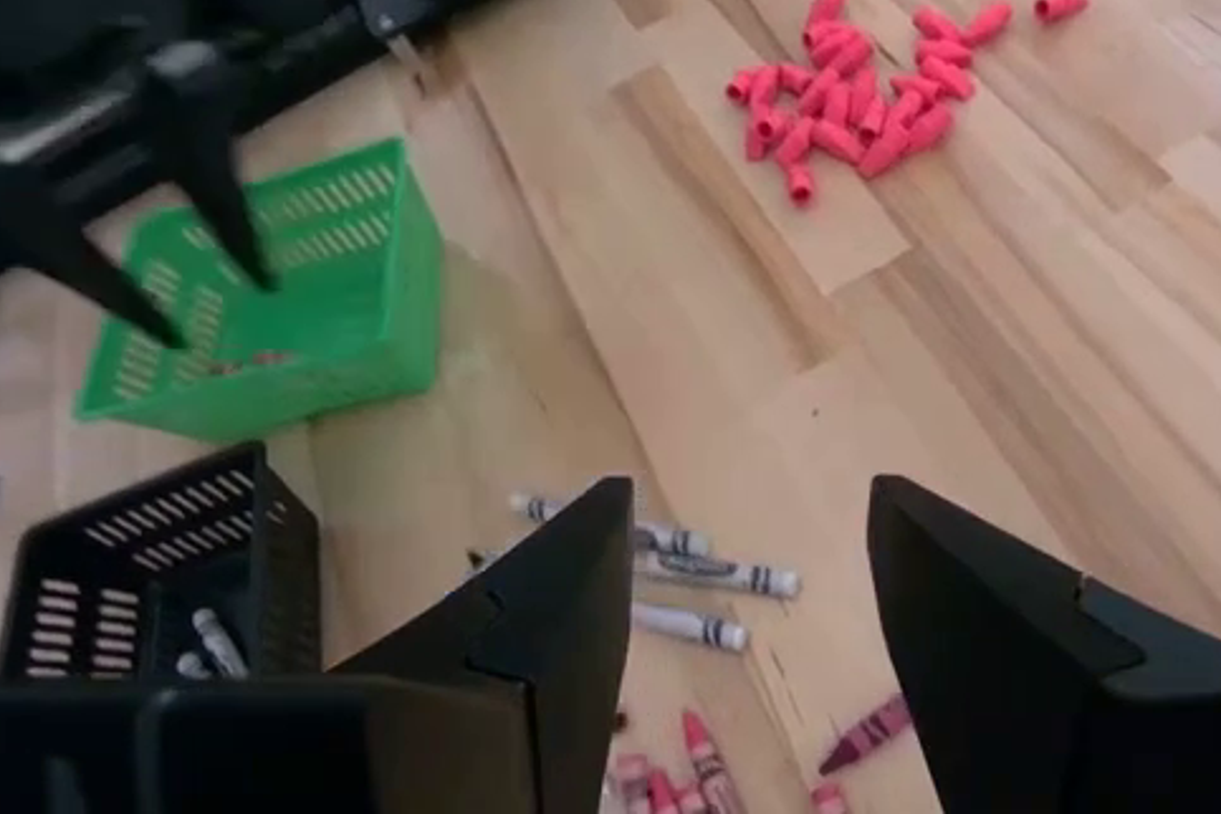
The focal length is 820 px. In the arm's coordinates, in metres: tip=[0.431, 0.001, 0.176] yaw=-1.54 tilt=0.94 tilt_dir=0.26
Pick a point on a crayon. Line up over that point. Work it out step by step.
Crayon: pixel (714, 779)
Spot straight below the gripper: (886, 710)
Offset right in the picture ≈ -0.055 m
Offset up in the picture ≈ -0.018 m
Picture right, in the arm's axes = (cos(yaw), sin(yaw)) = (cos(-1.54), sin(-1.54)) = (0.031, -1.000)
Picture up, in the arm's axes = (-sin(yaw), cos(yaw)) = (1.000, 0.031)
Move = offset right · picture right + offset up · picture up = -0.055 · (0.031, -1.000) + (-0.018) · (1.000, 0.031) = (-0.020, 0.054) m
New position = tip + move = (0.431, 0.001) + (-0.020, 0.054) = (0.411, 0.055) m
Distance to move = √((-0.020)² + 0.054²) = 0.058 m
Lined up to begin with (within 0.02 m)? 0.058 ≥ 0.02, so no
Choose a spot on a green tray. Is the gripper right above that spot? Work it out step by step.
Green tray: pixel (314, 367)
Spot straight below the gripper: (886, 710)
Offset right in the picture ≈ -0.203 m
Offset up in the picture ≈ 0.127 m
Picture right, in the arm's axes = (cos(yaw), sin(yaw)) = (cos(-1.54), sin(-1.54)) = (0.031, -1.000)
Picture up, in the arm's axes = (-sin(yaw), cos(yaw)) = (1.000, 0.031)
Move = offset right · picture right + offset up · picture up = -0.203 · (0.031, -1.000) + 0.127 · (1.000, 0.031) = (0.121, 0.207) m
New position = tip + move = (0.431, 0.001) + (0.121, 0.207) = (0.552, 0.208) m
Distance to move = √(0.121² + 0.207²) = 0.240 m
Lined up (within 0.02 m)? 0.240 ≥ 0.02, so no
